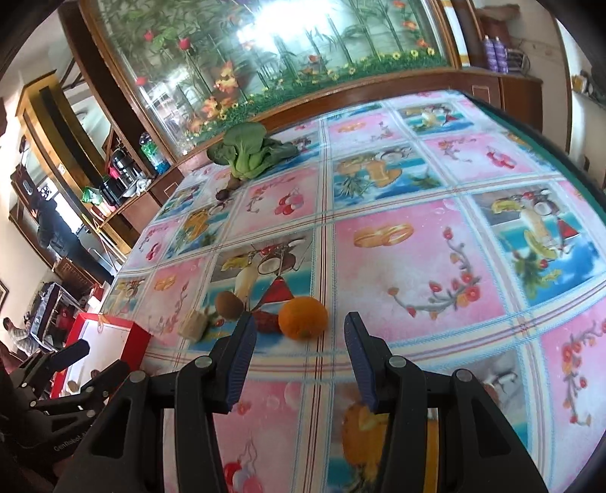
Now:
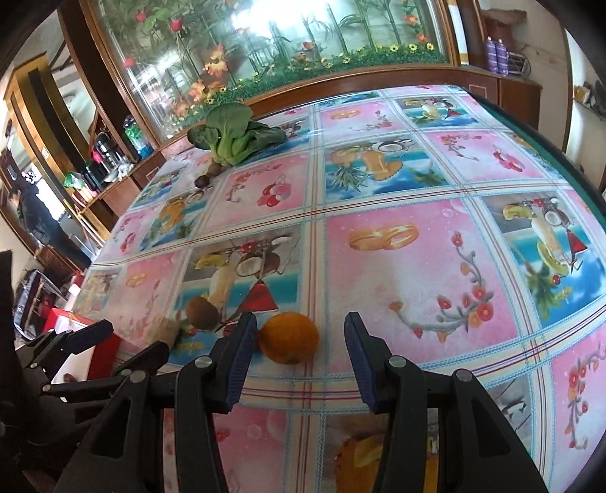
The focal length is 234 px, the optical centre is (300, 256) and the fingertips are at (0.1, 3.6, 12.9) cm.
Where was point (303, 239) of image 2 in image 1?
[315, 241]
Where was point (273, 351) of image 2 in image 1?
[289, 331]
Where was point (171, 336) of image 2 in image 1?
[199, 328]
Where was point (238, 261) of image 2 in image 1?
[260, 262]
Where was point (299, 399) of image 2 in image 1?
[311, 372]
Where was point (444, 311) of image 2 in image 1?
[435, 294]
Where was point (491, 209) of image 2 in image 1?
[481, 205]
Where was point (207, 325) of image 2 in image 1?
[234, 315]
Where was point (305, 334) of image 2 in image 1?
[316, 317]
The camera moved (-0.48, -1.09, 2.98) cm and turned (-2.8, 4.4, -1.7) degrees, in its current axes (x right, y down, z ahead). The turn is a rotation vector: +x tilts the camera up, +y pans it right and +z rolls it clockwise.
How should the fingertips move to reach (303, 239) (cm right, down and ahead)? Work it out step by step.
In image 1: (315, 241)
Lens distortion: small
With the camera's turn undone = (315, 241) rotated by (2.8, -4.4, 1.7) degrees = (298, 230)
Shift in y = 230 − 239 = -9 px, too small to triangulate
Depth by eye ≈ 18.6 cm
Right of the camera = (x − centre x) × depth / focal length = (303 − 300) × 18.6 / 234 = 0.2 cm
Down from the camera = (y − centre y) × depth / focal length = (239 − 256) × 18.6 / 234 = -1.4 cm
From the fingertips = (right, down, depth) − fingertips = (0.2, -1.4, 18.6) − (0.1, 3.6, 12.9) = (0.1, -5.0, 5.7) cm
Between the fingers? no
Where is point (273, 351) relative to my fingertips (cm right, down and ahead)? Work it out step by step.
In image 1: (289, 331)
Lens distortion: too large to triangulate
Depth by eye ≈ 11.1 cm
Right of the camera ≈ -1.4 cm
Down from the camera ≈ 4.8 cm
From the fingertips = (right, down, depth) − fingertips = (-1.4, 4.8, 11.1) − (0.1, 3.6, 12.9) = (-1.5, 1.2, -1.8) cm
Between the fingers? yes
